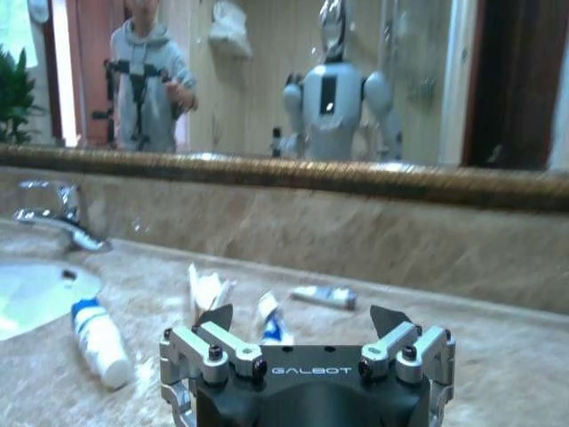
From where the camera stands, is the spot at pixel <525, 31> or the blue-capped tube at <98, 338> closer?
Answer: the blue-capped tube at <98, 338>
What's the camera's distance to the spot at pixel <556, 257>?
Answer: around 0.47m
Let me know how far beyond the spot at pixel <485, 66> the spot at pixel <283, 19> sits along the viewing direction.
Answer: around 1.57m
